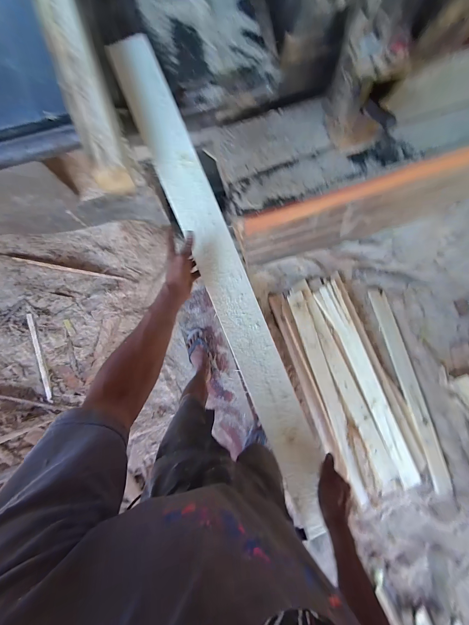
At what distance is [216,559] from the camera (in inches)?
8.68

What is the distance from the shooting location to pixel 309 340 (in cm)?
143.7

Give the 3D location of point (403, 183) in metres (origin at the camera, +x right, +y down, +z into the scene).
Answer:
(0.667, -0.509, 1.052)

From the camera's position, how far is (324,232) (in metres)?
1.21

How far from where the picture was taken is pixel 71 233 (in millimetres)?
1154

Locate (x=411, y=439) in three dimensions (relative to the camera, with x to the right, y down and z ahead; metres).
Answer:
(0.945, 0.677, 1.420)

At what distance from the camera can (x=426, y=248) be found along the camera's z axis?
1546 millimetres

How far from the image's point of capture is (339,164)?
848mm

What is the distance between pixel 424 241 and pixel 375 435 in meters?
1.12

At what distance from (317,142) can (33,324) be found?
1.30m

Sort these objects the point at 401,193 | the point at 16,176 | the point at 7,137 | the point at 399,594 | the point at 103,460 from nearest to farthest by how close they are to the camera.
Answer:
the point at 103,460 < the point at 7,137 < the point at 16,176 < the point at 401,193 < the point at 399,594

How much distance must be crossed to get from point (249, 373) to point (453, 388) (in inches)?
57.00

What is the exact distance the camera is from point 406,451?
1350 millimetres

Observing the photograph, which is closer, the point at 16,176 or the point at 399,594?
the point at 16,176

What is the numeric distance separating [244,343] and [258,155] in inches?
25.50

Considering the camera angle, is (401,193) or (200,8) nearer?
(200,8)

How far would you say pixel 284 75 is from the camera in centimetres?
78.6

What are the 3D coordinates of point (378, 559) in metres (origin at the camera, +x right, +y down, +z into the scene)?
(0.729, 1.253, 1.353)

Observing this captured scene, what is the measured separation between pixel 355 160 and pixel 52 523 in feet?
3.47

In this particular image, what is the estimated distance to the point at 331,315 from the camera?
4.851 ft

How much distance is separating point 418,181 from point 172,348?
128.0 cm

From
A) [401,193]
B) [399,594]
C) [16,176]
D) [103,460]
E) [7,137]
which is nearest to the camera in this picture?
[103,460]

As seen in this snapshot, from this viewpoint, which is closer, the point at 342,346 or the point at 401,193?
the point at 401,193
